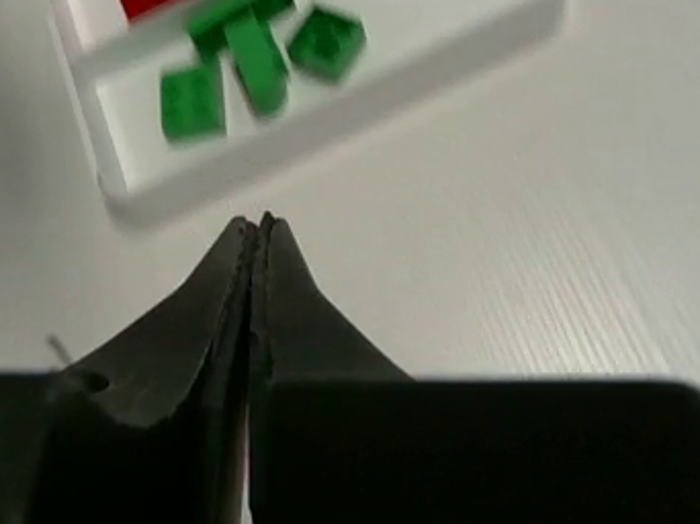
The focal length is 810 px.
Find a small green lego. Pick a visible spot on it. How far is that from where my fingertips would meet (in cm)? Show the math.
Where the fingertips would meet: pixel (259, 236), depth: about 14.9 cm
Small green lego: pixel (191, 93), depth: about 44.4 cm
Forward = object depth - fingertip depth = 44.4 - 14.9 = 29.5 cm
Right of the fingertips: about -5.0 cm
Down from the fingertips: about -4.6 cm
Distance = sqrt(forward^2 + right^2 + down^2) = sqrt(29.5^2 + (-5.0)^2 + (-4.6)^2) = 30.3 cm
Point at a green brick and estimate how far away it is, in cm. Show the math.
Pixel: (326, 44)
Edges: (309, 72), (346, 16)
Span in the image = sqrt((346 - 309)^2 + (72 - 16)^2) = 67 px
Real span: about 3.8 cm
Depth = focal length * real span / span in the image = 810 * 3.8 / 67 = 45.9 cm
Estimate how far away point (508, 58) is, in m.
0.435
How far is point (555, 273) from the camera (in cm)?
37.9
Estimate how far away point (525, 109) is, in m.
0.419
